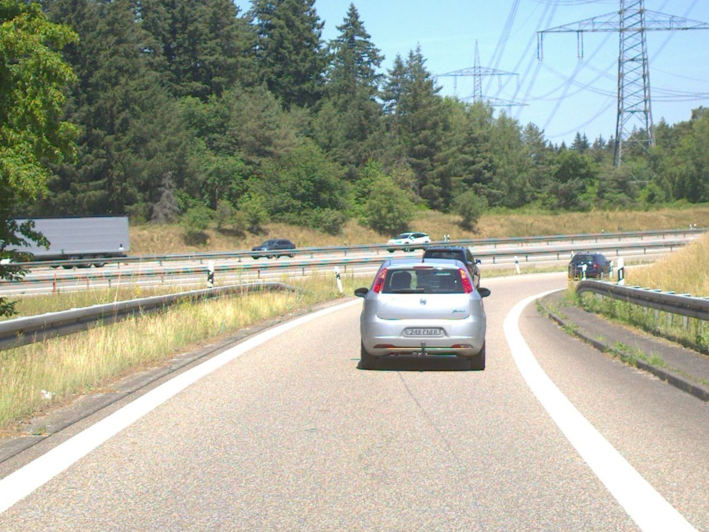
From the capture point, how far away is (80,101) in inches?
1127

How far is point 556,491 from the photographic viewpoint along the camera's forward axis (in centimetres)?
1242

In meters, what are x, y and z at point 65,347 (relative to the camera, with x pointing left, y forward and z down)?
(3.38, 22.37, 0.95)

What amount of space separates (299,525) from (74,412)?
776 cm

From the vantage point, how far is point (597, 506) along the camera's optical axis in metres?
11.7

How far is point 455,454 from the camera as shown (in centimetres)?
1471

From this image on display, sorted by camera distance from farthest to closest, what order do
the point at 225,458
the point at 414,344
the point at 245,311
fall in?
the point at 245,311
the point at 414,344
the point at 225,458

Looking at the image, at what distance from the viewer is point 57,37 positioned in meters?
28.8

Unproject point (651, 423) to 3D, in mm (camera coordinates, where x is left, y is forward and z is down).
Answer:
(-2743, 17523, 1446)

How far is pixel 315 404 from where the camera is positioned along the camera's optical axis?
19.5 metres

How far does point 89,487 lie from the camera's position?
12.5 metres

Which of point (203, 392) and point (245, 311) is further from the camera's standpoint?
point (245, 311)

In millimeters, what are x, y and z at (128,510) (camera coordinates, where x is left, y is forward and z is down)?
(1342, 11343, 1444)

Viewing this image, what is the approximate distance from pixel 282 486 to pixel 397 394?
8303 millimetres

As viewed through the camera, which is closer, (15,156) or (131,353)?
(131,353)

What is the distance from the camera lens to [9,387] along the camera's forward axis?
1710 cm

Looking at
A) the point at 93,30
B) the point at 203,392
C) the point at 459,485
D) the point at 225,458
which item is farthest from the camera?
the point at 93,30

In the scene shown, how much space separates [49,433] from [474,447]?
11.9 feet

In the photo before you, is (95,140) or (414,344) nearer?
(414,344)

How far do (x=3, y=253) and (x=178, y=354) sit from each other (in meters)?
3.91

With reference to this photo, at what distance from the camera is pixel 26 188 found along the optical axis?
2762cm

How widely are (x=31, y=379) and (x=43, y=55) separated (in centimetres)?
1164

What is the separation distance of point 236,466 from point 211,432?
2.77 metres
